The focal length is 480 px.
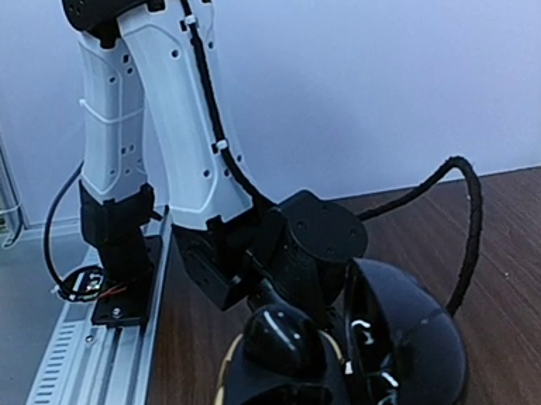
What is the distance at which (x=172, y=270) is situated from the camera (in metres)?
0.619

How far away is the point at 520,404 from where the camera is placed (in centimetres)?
34.9

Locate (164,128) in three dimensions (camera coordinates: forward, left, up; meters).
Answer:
(0.357, 0.081, 0.056)

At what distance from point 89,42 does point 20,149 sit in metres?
0.432

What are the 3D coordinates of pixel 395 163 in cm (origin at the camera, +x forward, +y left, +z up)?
(79.9, -21.3, 6.6)

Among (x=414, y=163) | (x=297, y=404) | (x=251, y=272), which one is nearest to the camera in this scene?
(x=297, y=404)

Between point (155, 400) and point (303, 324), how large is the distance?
1.248 feet

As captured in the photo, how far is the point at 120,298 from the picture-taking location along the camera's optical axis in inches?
21.58

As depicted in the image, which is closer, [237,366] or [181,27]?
[237,366]

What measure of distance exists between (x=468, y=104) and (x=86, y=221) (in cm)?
63.9

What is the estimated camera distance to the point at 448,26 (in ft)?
2.340

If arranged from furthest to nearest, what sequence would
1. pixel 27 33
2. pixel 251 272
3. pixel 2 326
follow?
pixel 27 33 → pixel 2 326 → pixel 251 272

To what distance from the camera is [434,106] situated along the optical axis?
0.767m

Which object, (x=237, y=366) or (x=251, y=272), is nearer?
(x=237, y=366)

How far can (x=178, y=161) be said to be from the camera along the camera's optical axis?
36.2 cm

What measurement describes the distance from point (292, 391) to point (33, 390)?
45.7cm

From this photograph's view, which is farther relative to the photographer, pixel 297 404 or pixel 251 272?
pixel 251 272

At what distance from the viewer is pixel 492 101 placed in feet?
2.545

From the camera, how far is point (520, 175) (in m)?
0.761

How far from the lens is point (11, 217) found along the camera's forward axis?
2.462ft

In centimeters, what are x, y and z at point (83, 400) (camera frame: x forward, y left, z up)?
(41.2, 18.0, -19.2)

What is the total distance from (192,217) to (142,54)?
0.130m

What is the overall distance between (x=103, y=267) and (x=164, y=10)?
42.3cm
